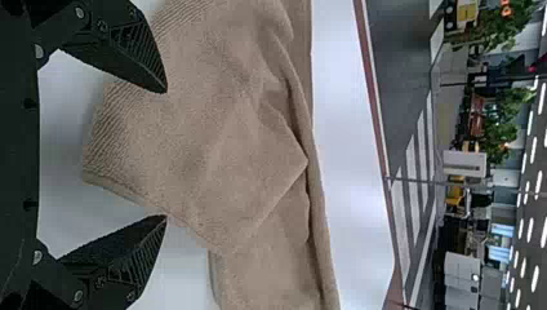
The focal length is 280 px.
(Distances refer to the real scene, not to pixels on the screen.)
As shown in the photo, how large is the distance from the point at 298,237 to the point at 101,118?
302mm

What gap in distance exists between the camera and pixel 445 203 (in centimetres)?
795.3

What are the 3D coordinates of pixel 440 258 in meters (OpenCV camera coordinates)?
(4.430, 2.789, 7.350)

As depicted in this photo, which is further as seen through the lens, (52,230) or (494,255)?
(494,255)

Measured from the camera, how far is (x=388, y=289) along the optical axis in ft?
13.386

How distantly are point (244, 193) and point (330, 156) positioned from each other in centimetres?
24.8

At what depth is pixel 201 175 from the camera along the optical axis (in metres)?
0.272

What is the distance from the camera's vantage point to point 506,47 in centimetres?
700.0

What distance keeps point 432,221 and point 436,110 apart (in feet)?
9.030

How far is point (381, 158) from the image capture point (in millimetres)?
3422

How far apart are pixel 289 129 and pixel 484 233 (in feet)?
33.348

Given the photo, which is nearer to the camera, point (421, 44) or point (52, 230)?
point (52, 230)

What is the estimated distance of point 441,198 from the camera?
7642 millimetres

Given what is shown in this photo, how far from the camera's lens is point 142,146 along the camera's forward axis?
0.235 m

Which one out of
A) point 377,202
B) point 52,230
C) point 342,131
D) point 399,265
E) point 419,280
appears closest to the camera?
point 52,230

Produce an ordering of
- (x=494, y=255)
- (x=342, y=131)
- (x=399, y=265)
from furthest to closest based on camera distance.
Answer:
(x=494, y=255) → (x=399, y=265) → (x=342, y=131)

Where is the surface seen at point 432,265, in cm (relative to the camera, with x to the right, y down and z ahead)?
(425.3, 298.1, 740.3)

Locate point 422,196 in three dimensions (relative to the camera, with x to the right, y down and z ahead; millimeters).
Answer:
(3117, 903, 5821)

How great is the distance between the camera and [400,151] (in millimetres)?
4186

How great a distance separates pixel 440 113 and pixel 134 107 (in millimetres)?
8053

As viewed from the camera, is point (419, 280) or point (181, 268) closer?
point (181, 268)

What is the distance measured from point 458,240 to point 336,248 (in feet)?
30.843

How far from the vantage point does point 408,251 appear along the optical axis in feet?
16.258
